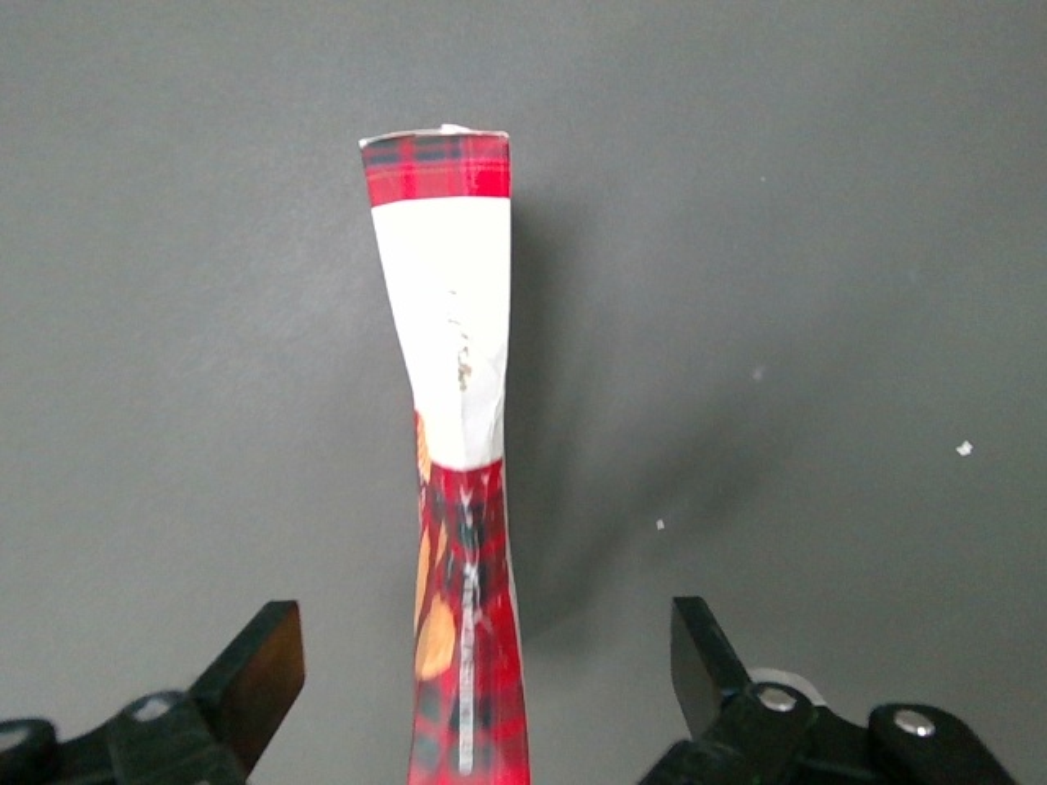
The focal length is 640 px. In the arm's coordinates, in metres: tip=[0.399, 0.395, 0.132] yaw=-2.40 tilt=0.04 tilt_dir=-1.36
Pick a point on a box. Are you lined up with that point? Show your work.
Box: pixel (458, 491)
Spot straight below the gripper: (486, 560)
Gap right in the image ≈ -0.008 m
Gap up in the image ≈ 0.022 m
Image right, in the arm's axes = (cos(yaw), sin(yaw)) = (cos(-2.40), sin(-2.40)) = (-0.737, -0.675)
Image up, in the arm's axes = (-sin(yaw), cos(yaw)) = (0.675, -0.737)
Move = gap right · image right + gap up · image up = -0.008 · (-0.737, -0.675) + 0.022 · (0.675, -0.737) = (0.021, -0.011) m
Target = tip + move = (0.399, 0.395) + (0.021, -0.011) = (0.420, 0.384) m
Distance to move = √(0.021² + (-0.011)²) = 0.024 m
Lined up (within 0.02 m)? 0.024 ≥ 0.02, so no
